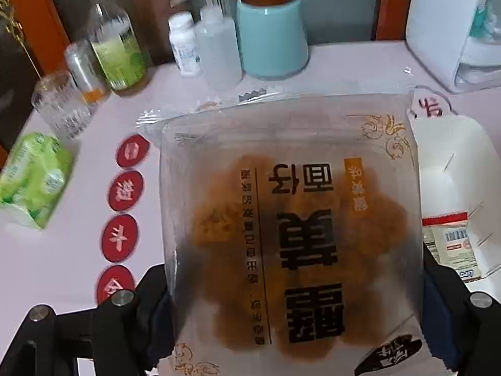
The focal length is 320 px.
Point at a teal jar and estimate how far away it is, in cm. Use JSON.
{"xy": [272, 30], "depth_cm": 41.0}
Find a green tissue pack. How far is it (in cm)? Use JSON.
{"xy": [32, 179], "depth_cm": 31.6}
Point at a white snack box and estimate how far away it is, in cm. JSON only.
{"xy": [468, 166], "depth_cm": 31.6}
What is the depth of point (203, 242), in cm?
8.3
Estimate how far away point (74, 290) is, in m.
0.266
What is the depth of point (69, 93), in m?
0.393
